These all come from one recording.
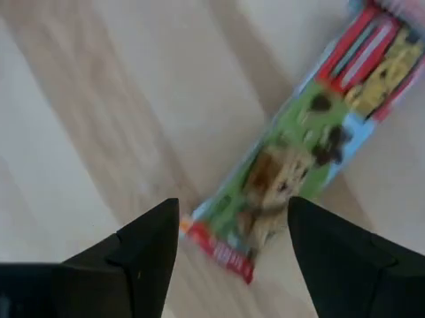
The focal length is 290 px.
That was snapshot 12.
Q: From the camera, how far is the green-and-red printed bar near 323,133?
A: 10.7 centimeters
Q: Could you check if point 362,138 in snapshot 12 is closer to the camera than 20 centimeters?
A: yes
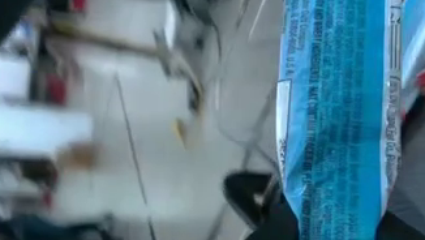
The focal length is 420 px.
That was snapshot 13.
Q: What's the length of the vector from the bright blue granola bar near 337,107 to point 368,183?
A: 1.7 centimeters
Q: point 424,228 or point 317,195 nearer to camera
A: point 317,195
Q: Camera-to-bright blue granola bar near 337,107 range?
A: 8.8 centimeters
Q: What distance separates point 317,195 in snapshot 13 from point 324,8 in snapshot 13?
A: 4.2 centimeters
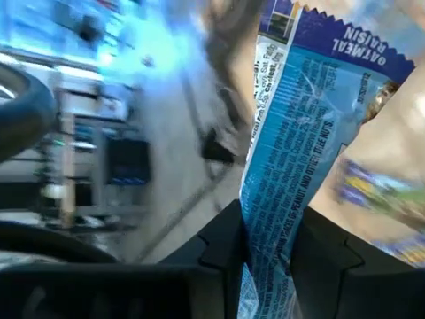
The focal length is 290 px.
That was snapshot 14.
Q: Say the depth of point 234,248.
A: 6.8 centimeters
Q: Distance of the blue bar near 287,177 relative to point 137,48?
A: 466.1 centimeters
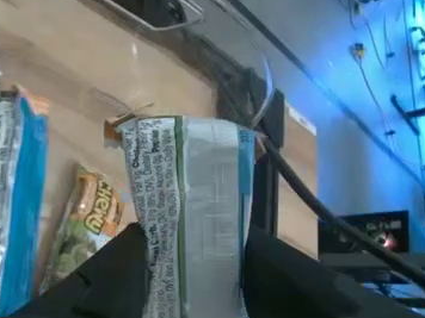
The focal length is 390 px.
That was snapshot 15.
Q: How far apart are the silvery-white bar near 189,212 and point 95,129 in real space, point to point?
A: 18.0 centimeters
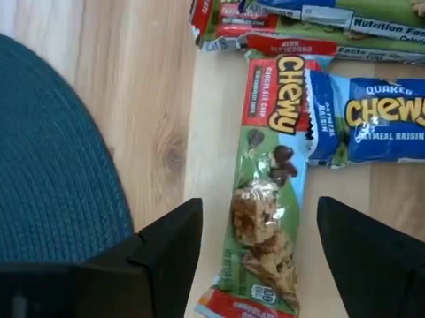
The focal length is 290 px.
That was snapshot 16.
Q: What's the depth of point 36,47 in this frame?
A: 19.2 centimeters
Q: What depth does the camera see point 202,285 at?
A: 14.2 centimeters
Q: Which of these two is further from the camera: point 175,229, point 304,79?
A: point 304,79
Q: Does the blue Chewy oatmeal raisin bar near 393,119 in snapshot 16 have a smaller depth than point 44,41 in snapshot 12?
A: yes
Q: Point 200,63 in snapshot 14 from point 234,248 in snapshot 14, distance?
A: 267.4 centimeters
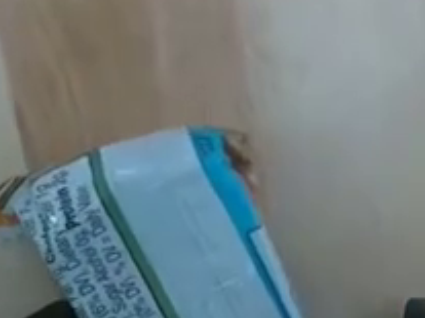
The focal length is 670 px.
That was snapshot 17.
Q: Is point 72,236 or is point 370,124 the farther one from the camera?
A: point 370,124
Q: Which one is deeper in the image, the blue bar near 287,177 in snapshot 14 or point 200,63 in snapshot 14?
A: point 200,63 in snapshot 14
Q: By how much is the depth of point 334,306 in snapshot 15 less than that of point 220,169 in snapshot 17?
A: 3.1 centimeters
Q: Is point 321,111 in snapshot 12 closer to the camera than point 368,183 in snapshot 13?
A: no
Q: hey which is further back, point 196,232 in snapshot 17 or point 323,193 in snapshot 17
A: point 323,193 in snapshot 17
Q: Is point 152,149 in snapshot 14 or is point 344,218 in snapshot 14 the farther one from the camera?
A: point 152,149 in snapshot 14
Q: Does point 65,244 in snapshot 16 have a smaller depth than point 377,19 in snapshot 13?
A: no
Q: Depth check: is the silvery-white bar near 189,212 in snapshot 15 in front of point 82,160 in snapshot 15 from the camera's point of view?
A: yes
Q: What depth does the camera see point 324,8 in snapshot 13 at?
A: 9.4 centimeters
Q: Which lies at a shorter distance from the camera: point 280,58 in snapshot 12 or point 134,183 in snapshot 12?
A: point 280,58 in snapshot 12
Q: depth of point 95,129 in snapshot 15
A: 25.5 centimeters
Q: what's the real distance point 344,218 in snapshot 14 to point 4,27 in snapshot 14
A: 454.2 centimeters
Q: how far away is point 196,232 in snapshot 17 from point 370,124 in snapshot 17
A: 3.9 centimeters
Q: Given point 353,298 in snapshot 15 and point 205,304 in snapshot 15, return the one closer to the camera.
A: point 353,298 in snapshot 15
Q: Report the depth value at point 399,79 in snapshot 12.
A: 10.0 centimeters
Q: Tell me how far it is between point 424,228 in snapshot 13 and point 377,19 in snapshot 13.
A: 19.1 centimeters
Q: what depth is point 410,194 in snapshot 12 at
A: 11.7 centimeters
